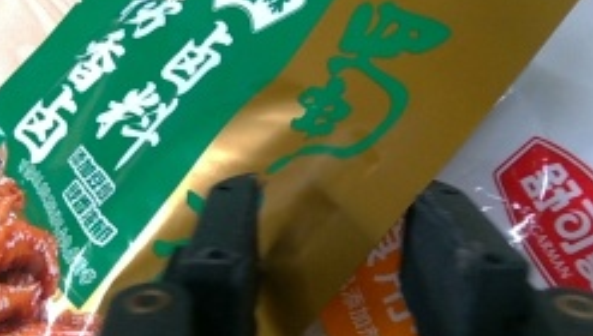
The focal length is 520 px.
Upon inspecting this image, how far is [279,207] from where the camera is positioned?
10.4 cm

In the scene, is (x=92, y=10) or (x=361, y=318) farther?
(x=92, y=10)

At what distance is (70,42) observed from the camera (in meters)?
0.18

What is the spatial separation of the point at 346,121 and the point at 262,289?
0.04 m

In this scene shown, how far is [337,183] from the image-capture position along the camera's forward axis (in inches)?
4.64

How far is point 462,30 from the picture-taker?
0.12 m

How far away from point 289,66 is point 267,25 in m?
0.02

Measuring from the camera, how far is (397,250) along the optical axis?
4.78 inches

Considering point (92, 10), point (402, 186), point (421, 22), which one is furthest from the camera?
point (92, 10)

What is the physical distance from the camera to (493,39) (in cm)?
11.2

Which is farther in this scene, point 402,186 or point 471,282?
point 402,186

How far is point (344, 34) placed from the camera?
0.13 m

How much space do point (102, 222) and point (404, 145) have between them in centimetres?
8.3

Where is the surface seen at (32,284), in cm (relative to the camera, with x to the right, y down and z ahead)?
(-7.5, 3.3, 14.5)

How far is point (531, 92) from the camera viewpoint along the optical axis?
127 mm

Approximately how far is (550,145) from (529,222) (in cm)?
1.9

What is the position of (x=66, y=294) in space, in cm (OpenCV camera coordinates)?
(-6.1, 3.4, 13.6)

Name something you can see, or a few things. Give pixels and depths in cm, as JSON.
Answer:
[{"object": "green-and-gold packet", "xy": [250, 94], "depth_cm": 13.8}]
